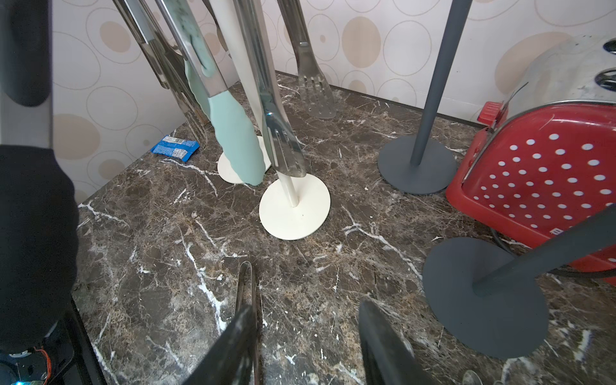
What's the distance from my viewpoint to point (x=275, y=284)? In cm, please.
approx. 34.1 centimeters
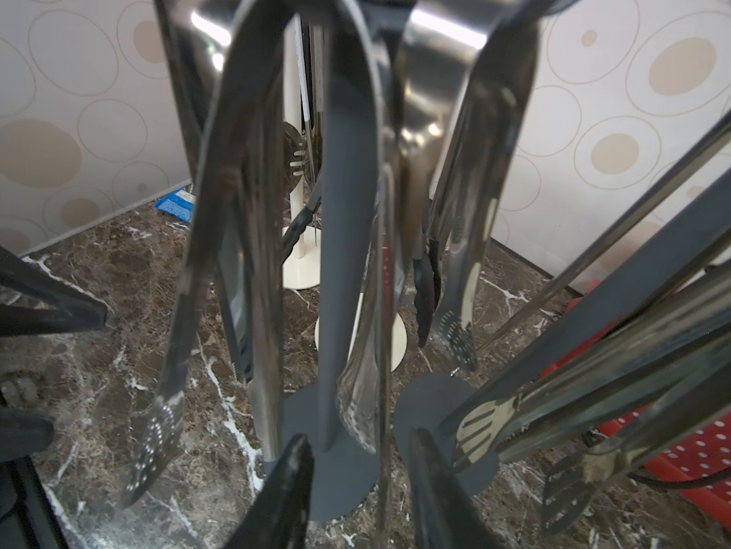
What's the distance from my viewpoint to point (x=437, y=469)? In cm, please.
approx. 7.6 centimeters
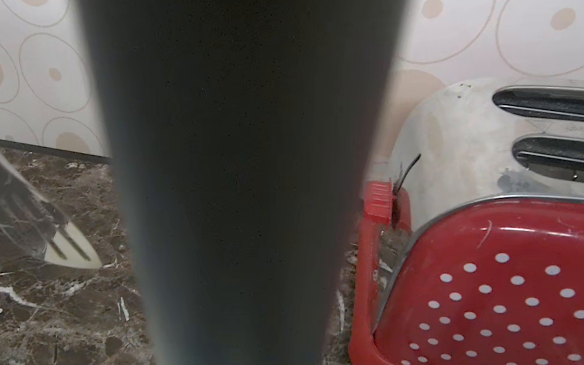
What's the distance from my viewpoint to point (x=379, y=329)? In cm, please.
approx. 31.6 centimeters
